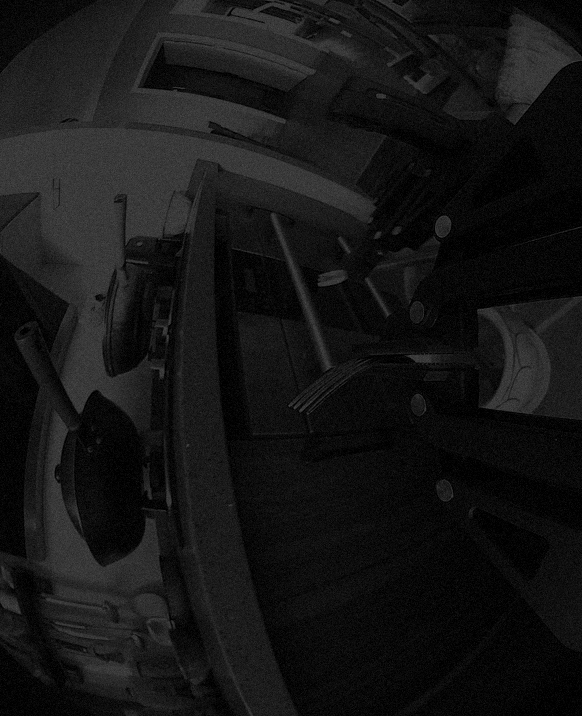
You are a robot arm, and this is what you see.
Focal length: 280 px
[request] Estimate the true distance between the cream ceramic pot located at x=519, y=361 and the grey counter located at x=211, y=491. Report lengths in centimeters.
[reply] 26.3
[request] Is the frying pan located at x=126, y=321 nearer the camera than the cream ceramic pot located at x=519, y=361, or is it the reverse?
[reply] cream ceramic pot
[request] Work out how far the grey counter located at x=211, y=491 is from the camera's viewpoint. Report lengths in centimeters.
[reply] 21.7
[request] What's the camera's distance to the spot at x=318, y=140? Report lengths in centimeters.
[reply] 172.4
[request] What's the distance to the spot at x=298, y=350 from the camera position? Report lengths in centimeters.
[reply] 42.5
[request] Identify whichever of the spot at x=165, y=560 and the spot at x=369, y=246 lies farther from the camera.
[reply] spot at x=165, y=560
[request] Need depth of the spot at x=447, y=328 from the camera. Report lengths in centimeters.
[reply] 7.0
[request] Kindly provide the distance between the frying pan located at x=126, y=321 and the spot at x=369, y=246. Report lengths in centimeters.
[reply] 57.0
